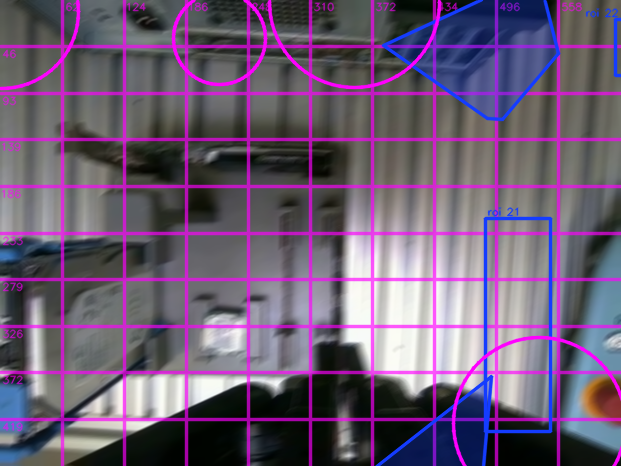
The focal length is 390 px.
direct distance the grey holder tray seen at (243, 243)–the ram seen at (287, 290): 2.3 inches
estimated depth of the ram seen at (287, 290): 13.8 inches
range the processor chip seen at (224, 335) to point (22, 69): 12.0 inches
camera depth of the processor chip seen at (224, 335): 13.4 inches
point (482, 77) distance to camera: 13.5 inches
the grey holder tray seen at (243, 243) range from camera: 13.7 inches
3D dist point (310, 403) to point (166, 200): 11.2 inches
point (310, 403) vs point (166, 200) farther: Point (166, 200)
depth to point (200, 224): 13.7 inches
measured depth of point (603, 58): 13.4 inches
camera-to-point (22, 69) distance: 13.7 inches
